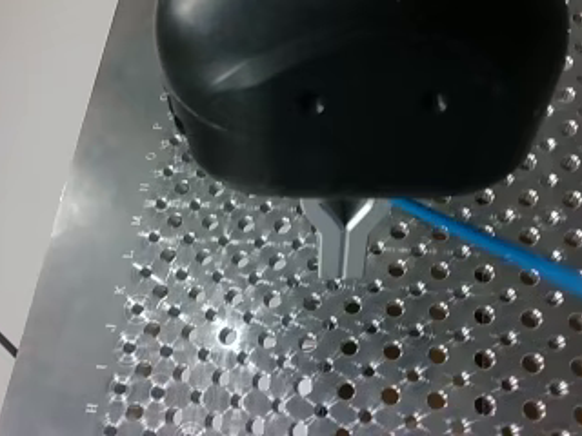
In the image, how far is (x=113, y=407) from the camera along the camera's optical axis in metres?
0.269

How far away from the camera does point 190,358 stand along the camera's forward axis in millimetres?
272

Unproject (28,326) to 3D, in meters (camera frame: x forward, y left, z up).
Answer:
(0.296, 0.140, -0.058)

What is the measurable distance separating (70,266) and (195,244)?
7.2 cm

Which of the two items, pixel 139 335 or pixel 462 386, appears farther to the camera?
pixel 139 335

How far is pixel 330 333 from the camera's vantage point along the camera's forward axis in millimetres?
263

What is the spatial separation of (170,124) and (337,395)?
0.596ft

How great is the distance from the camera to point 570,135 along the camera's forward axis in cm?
27.8

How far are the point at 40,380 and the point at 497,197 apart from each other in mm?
247

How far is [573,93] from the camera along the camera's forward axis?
28.6 centimetres

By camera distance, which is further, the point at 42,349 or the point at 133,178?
the point at 133,178

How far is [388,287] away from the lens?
0.267m

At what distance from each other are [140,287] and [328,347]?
0.104 m

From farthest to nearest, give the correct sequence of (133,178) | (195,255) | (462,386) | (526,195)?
(133,178) > (195,255) > (526,195) > (462,386)

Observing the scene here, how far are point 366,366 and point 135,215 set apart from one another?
15.0 cm

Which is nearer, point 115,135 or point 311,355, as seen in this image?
point 311,355

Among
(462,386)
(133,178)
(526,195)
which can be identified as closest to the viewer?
(462,386)

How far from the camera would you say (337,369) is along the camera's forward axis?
0.257 metres

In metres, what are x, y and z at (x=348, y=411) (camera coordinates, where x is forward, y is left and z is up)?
(0.249, -0.026, -0.088)

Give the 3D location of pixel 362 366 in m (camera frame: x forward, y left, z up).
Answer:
(0.255, -0.033, -0.069)

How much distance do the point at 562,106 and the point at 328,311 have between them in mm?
160

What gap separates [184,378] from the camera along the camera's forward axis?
0.268 metres

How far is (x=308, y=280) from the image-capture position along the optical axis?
0.275 m
